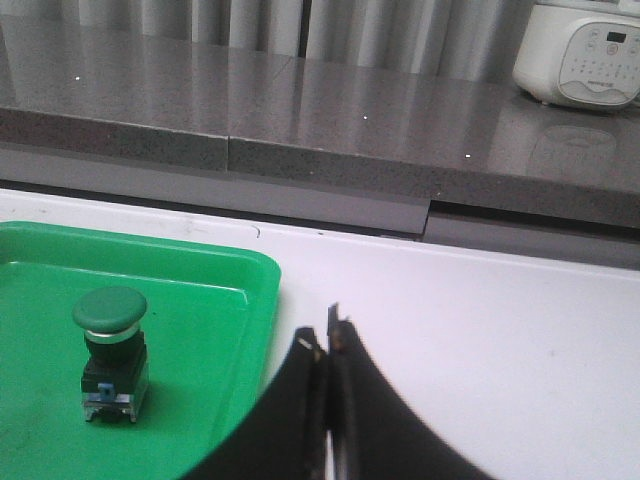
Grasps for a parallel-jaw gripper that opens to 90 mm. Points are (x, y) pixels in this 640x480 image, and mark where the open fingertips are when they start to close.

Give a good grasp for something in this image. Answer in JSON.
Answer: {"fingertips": [[53, 355], [166, 338]]}

